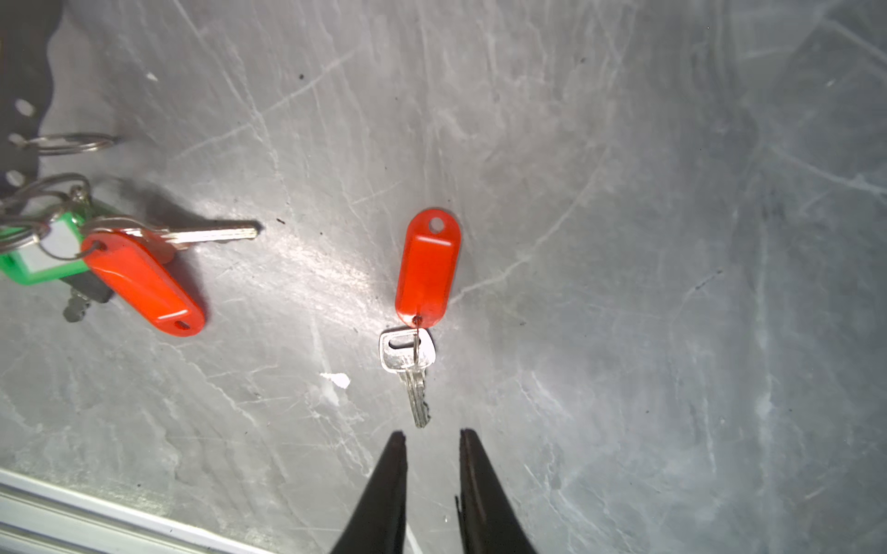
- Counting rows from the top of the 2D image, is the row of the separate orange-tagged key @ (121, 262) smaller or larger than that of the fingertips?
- The row number is smaller for the separate orange-tagged key @ (121, 262).
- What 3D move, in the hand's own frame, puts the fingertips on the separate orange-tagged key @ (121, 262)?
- Move 11.1 centimeters to the left, 3.8 centimeters up and 4.1 centimeters forward.
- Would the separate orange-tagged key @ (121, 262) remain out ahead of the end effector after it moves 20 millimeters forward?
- yes
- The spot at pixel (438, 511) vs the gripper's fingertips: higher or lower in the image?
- In the image, the spot at pixel (438, 511) appears lower than the gripper's fingertips.
